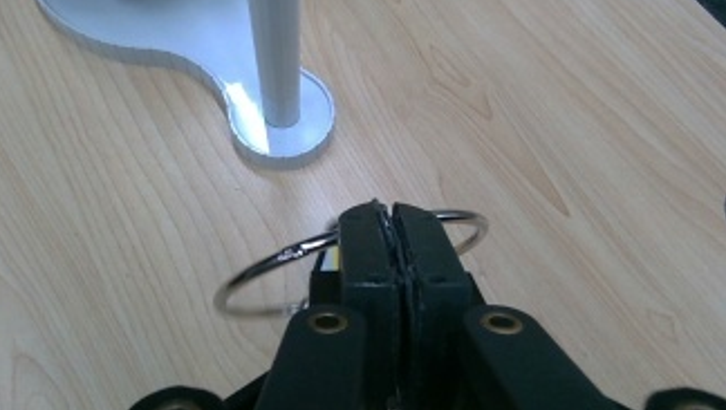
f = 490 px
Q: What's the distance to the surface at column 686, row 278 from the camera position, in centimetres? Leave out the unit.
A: 27
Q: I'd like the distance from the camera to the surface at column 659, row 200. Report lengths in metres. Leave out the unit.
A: 0.29
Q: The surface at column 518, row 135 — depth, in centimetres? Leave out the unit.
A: 29
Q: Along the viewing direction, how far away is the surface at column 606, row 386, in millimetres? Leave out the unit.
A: 245
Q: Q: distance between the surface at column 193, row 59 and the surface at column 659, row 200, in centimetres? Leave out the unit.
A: 28
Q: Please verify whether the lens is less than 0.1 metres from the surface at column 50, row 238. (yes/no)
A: no
